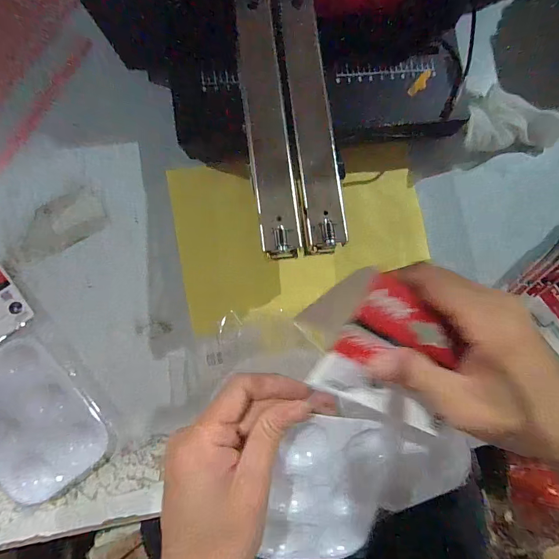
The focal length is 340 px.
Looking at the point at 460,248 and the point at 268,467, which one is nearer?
the point at 268,467

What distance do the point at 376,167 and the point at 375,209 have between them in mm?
42

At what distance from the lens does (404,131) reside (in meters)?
0.31

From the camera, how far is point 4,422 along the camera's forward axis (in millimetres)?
319

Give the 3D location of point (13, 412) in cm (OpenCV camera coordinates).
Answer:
(-21.7, 10.9, 31.9)

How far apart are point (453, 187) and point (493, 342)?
0.768 feet

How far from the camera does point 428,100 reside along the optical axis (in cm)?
28.8

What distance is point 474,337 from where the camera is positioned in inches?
5.98

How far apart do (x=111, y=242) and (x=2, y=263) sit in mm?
88

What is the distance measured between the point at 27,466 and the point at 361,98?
425mm

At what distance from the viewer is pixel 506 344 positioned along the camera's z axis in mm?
145

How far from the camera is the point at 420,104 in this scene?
0.29 metres

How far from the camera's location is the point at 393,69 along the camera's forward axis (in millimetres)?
282

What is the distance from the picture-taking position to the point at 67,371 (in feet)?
1.07

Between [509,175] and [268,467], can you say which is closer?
[268,467]

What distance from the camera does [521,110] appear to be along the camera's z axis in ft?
0.99

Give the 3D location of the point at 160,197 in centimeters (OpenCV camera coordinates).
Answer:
(-10.7, -7.9, 32.8)

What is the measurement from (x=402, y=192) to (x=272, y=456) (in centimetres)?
26.3

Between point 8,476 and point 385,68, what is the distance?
47.0 centimetres

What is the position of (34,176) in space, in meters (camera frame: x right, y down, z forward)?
(-0.219, -0.096, 0.334)
